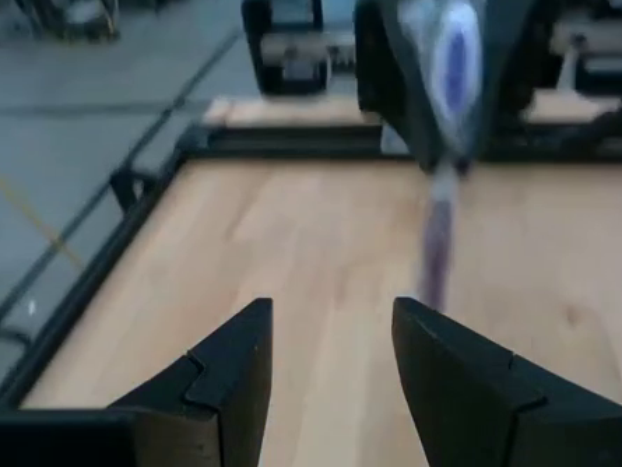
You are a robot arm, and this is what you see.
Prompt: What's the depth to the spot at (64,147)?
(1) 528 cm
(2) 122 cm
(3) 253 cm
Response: (3)

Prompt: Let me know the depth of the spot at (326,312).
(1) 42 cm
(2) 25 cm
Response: (1)

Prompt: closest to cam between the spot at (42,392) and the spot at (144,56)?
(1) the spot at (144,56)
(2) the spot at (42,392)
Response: (2)

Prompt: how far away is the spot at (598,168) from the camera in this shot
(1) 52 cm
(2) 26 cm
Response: (1)

